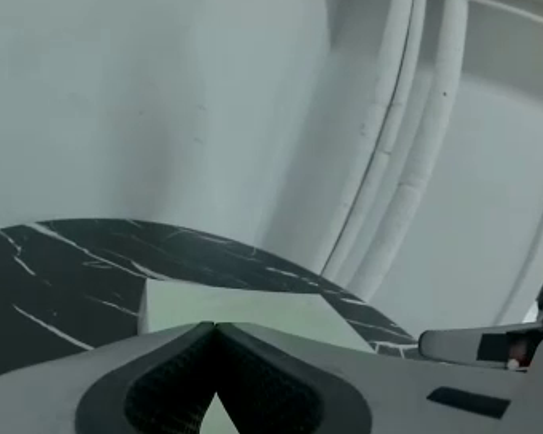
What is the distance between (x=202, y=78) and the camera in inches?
18.30

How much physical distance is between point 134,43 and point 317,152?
0.809 m

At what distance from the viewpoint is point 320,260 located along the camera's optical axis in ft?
2.684

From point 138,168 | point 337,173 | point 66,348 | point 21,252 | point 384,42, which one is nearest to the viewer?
point 66,348

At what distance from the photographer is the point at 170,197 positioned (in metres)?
0.521

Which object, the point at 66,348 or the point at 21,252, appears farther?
the point at 21,252

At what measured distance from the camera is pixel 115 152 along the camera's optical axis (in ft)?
1.187

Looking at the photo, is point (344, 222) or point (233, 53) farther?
point (344, 222)

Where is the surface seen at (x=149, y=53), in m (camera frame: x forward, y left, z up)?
(0.337, 0.202, 0.296)

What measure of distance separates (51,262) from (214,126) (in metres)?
0.465

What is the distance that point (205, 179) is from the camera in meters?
0.606

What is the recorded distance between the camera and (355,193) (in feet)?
2.527

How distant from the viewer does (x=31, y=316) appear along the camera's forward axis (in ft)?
0.477

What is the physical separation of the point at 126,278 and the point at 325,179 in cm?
86.1

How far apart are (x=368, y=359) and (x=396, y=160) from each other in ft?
2.565

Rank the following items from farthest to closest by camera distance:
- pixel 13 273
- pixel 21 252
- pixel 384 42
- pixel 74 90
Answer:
pixel 384 42, pixel 74 90, pixel 21 252, pixel 13 273

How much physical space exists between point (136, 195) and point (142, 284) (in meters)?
0.235

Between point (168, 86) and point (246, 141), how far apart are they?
0.319 m

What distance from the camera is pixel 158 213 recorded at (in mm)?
509

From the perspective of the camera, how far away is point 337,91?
37.58 inches

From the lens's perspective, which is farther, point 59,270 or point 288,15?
point 288,15

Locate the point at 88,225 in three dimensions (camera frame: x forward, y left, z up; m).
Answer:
(0.339, 0.313, -0.019)

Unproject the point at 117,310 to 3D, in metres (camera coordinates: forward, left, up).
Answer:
(0.218, 0.162, -0.106)
